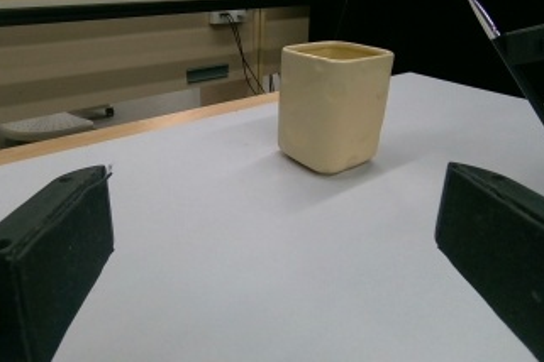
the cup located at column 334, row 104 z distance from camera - 0.316 meters
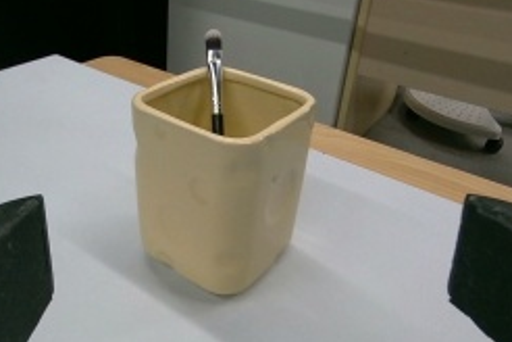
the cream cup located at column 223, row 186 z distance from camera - 0.219 meters
